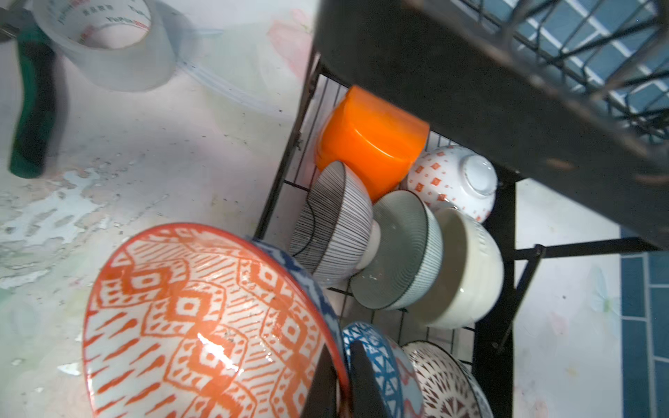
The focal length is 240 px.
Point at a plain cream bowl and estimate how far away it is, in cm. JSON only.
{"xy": [463, 293], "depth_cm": 19.0}
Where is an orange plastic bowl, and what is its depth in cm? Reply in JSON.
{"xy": [373, 137], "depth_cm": 21.0}
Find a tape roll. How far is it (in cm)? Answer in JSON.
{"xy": [110, 35], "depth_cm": 25.8}
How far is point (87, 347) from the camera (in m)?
0.100
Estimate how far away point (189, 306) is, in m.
0.123
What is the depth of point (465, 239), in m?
0.201
